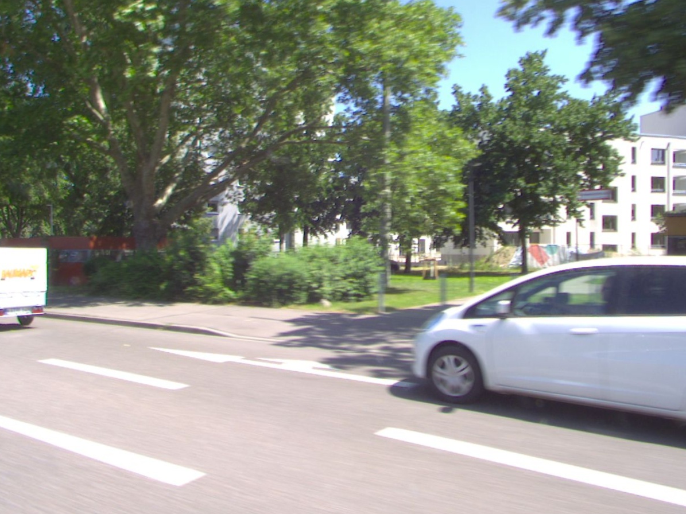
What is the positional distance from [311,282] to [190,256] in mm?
4004

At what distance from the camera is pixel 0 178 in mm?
28464

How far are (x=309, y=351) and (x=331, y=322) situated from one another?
293 cm

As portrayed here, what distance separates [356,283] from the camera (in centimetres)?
1656

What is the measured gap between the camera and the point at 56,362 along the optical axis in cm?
804

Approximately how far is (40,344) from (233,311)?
4908 mm

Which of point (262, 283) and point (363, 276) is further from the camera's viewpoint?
point (363, 276)

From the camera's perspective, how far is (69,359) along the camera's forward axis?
8.32m

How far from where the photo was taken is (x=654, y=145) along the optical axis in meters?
60.0

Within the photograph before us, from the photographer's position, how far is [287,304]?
48.7ft

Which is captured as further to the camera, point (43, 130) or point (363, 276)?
point (43, 130)

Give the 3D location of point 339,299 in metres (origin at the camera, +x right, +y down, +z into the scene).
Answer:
(-0.11, 1.18, 16.39)

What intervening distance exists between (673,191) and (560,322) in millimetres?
65219

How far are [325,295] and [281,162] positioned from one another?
13411 millimetres

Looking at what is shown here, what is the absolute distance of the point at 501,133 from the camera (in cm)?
3293

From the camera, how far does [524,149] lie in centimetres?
3246

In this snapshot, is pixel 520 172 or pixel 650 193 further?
pixel 650 193

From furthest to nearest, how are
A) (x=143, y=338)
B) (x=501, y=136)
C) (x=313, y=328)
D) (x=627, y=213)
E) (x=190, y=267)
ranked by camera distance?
(x=627, y=213)
(x=501, y=136)
(x=190, y=267)
(x=313, y=328)
(x=143, y=338)

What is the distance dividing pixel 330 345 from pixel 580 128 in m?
29.5

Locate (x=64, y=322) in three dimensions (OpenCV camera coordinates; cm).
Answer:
(-657, 147, 1316)

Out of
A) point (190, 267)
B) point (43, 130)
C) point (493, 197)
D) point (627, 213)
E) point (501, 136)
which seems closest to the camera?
point (190, 267)

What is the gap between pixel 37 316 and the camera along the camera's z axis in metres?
12.2

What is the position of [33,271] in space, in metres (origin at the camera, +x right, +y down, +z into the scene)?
(-6.46, 0.28, 11.61)
